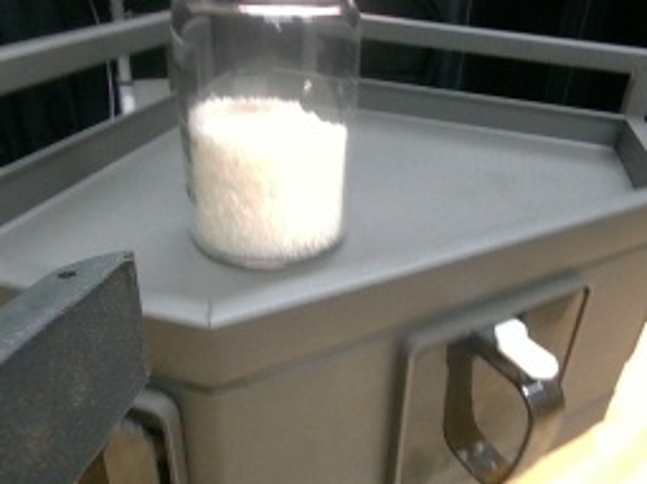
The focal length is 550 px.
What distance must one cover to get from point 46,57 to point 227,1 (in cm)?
8.9

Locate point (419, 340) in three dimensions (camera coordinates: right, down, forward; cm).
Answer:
(2.3, 2.3, 12.8)

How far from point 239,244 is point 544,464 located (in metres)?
0.133

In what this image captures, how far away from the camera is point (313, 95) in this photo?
0.155 meters

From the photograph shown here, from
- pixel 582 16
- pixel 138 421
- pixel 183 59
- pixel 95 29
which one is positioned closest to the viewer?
pixel 138 421

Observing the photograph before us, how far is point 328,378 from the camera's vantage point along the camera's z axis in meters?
0.121

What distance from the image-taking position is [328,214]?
0.173 meters

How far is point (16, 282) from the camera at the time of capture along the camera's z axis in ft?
0.350

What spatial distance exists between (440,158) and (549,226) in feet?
0.332

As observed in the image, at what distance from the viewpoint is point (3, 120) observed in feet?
6.614

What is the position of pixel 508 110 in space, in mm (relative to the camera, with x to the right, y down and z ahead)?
(88, -62, 255)

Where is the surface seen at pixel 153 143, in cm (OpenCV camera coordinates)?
(-6.7, -3.9, 22.3)

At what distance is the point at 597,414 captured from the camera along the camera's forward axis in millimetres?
206

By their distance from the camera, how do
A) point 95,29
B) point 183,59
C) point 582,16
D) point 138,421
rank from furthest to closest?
point 582,16, point 95,29, point 183,59, point 138,421

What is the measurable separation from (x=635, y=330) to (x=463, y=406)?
88 mm

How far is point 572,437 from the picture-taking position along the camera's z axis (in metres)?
0.200

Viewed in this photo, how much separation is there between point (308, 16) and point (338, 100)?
2.5cm

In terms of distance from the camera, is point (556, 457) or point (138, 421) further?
point (556, 457)

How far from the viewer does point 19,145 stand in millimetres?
2077

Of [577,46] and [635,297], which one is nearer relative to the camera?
[635,297]

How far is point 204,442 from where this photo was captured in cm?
11.3

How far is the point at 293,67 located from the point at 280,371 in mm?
82

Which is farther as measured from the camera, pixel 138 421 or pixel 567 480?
pixel 567 480
